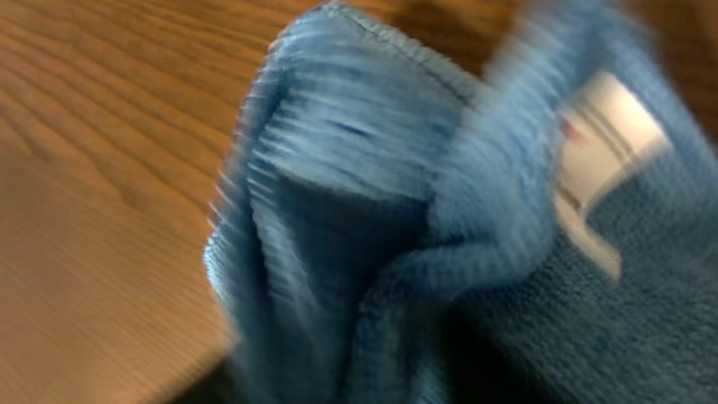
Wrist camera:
**Question:** Need the farther of the surface at <467, 207> and the surface at <100, 20> from the camera.
**Answer:** The surface at <100, 20>

**Question:** How far is the surface at <696, 157> from me, looking through this camera? Roughly is fine. Spell it out.
**Answer:** Nine centimetres

**Question:** need distance the surface at <467, 207> to the surface at <438, 125>
Roughly is fine. Spell it out.
**Answer:** Three centimetres

**Question:** what depth is the surface at <401, 138> at
Roughly is fine. Spell it out.
**Answer:** Twelve centimetres

**Question:** Could you estimate how far the surface at <636, 82> is from the camera? Roughly is fine. Spell it out.
**Answer:** Ten centimetres

